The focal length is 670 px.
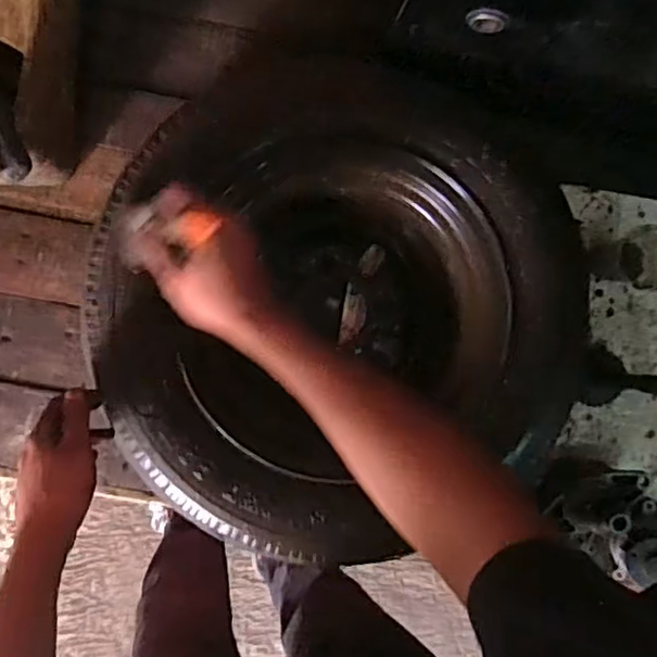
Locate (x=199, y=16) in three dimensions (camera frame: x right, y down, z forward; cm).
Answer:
(-15.3, -36.5, 77.5)

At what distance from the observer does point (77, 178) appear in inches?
29.19

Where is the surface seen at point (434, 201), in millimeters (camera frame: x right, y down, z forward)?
(106, -130, 685)

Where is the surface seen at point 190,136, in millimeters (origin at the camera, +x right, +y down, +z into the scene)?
(-134, -185, 638)

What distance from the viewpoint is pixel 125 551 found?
1.39m

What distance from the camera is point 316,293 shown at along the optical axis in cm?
78.0

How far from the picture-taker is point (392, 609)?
56.12 inches

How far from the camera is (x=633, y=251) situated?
2.496 feet

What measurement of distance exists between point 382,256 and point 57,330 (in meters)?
0.38

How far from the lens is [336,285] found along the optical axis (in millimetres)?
777

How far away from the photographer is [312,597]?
88.5cm

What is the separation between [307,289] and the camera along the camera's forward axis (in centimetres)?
78.0

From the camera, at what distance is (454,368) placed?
70.3 cm

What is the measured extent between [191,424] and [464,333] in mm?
288

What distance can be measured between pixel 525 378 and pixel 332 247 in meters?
0.26

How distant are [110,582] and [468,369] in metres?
1.02
